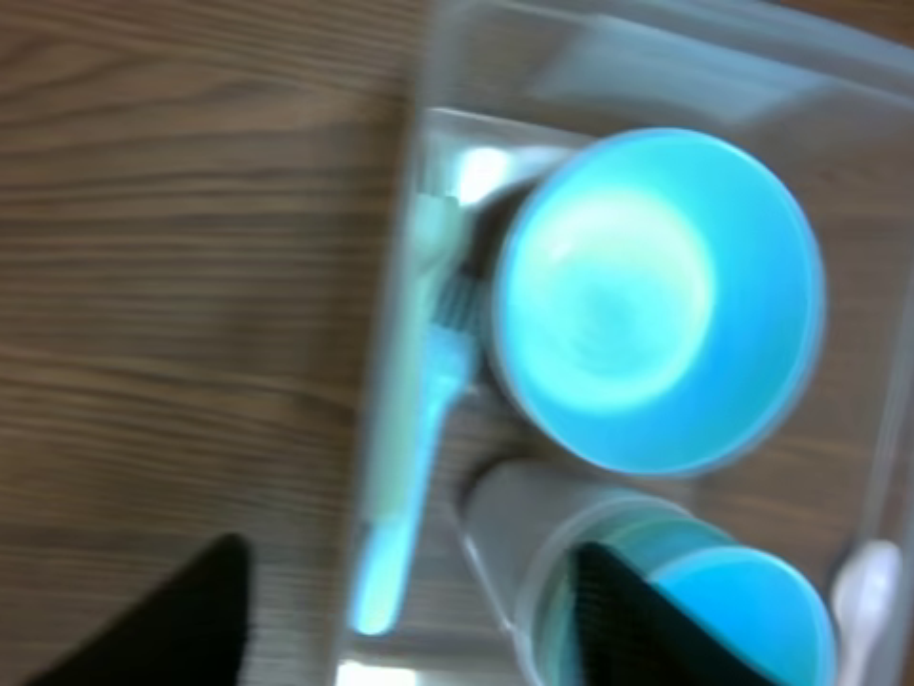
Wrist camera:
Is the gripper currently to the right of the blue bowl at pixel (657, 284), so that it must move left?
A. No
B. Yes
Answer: A.
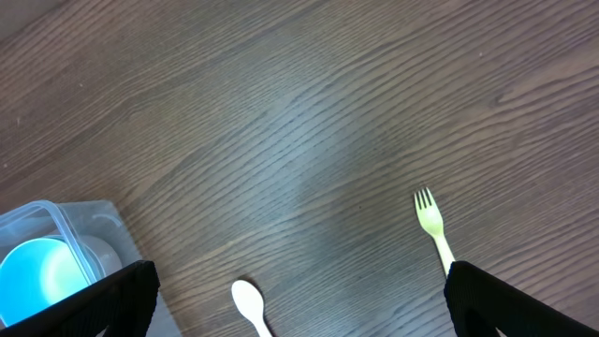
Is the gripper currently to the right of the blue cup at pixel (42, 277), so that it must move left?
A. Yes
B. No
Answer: A.
